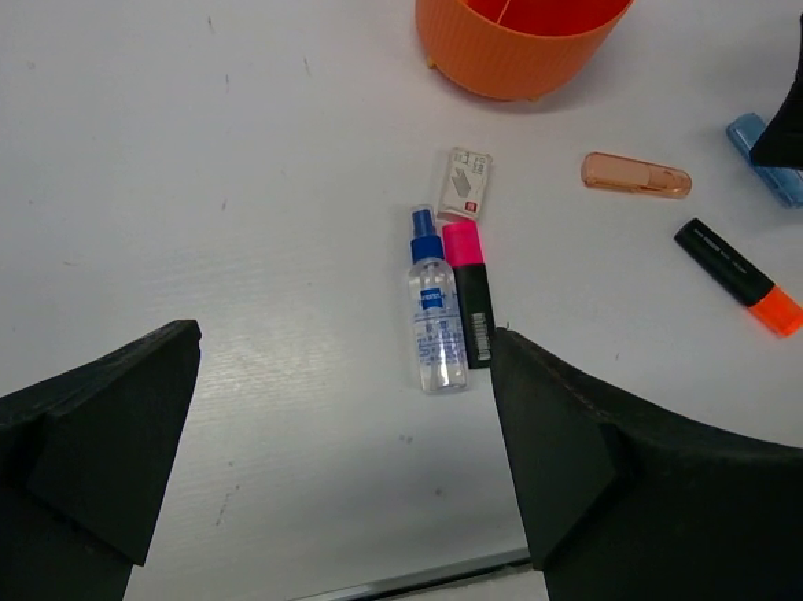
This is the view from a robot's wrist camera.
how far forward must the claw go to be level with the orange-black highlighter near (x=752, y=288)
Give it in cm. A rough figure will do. 16 cm.
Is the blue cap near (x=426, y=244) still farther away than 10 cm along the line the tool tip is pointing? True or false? True.
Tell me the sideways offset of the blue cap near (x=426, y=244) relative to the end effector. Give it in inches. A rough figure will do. 2 in right.
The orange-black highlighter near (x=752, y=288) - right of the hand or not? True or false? True.
